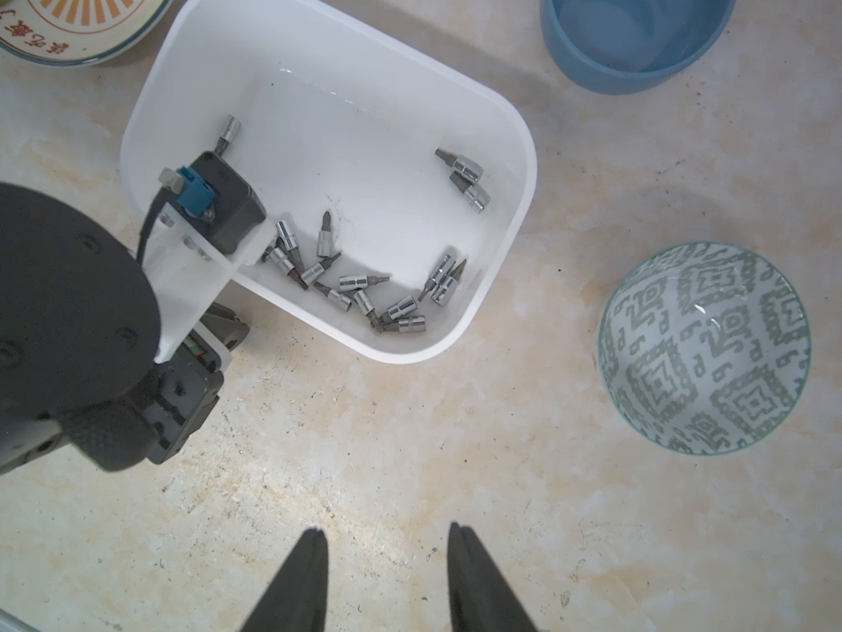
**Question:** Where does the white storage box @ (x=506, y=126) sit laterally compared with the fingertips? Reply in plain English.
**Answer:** 3 inches right to line up with the white storage box.

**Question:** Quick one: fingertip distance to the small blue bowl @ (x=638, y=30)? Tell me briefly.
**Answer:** 14 inches.

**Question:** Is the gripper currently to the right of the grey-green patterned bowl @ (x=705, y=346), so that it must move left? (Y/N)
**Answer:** N

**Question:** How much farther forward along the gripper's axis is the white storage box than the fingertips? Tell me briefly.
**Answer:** 7 inches more.

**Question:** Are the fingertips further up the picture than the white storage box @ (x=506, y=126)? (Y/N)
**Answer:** N.

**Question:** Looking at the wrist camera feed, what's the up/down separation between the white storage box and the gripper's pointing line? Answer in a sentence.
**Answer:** Move 3 inches up.

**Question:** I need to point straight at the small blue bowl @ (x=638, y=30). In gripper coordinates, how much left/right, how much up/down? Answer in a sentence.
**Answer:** The alignment correction needed for the small blue bowl @ (x=638, y=30) in the gripper's frame is 7 inches right and 6 inches up.

